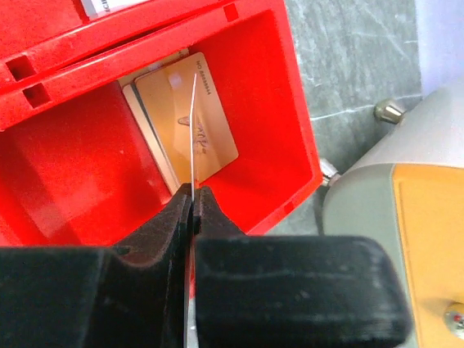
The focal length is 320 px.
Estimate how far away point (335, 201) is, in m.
0.275
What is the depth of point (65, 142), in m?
0.186
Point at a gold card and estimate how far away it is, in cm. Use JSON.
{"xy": [164, 90], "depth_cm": 21.1}
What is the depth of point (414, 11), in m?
0.373
